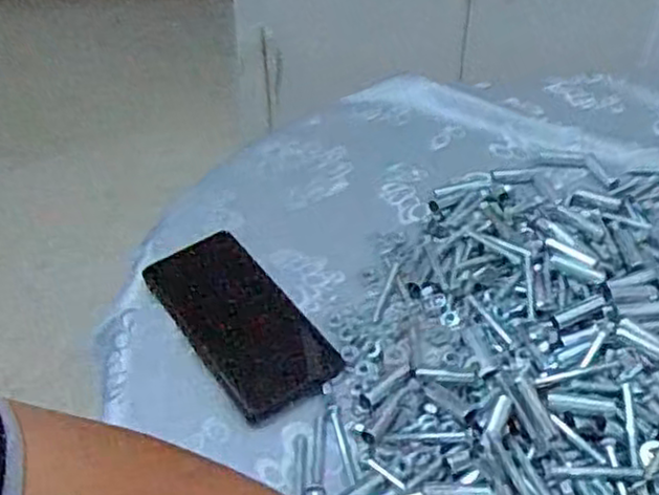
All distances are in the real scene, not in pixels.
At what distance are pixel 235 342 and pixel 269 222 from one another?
130 millimetres

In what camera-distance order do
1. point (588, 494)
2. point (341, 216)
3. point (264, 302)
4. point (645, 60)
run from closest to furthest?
point (588, 494) < point (264, 302) < point (341, 216) < point (645, 60)

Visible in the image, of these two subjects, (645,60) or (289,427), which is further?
(645,60)

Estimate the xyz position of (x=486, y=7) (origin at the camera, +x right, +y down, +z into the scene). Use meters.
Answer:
(0.284, -0.432, 1.376)

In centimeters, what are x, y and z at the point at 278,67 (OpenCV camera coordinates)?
(-10.6, -37.3, 159.9)

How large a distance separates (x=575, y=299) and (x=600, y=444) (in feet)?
0.392

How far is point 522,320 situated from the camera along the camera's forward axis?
1.727 ft

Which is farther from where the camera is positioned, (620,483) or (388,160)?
(388,160)

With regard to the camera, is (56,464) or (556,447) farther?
(556,447)

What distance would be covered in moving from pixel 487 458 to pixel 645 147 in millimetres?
363

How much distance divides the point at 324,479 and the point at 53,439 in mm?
191

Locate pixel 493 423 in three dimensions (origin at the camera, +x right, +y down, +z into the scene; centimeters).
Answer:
(9.7, 10.4, 45.0)

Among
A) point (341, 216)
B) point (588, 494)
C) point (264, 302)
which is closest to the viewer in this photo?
point (588, 494)

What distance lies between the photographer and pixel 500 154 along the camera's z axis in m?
0.671

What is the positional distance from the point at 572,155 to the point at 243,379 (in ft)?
1.141

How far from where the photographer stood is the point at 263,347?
534 millimetres

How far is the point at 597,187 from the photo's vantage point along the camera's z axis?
2.090 ft

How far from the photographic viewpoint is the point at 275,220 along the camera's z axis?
637mm

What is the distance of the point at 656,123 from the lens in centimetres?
69.2

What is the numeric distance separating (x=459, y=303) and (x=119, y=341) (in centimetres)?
24.1

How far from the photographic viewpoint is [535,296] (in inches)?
21.13

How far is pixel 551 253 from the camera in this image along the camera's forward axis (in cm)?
55.9

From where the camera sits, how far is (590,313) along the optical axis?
514 millimetres
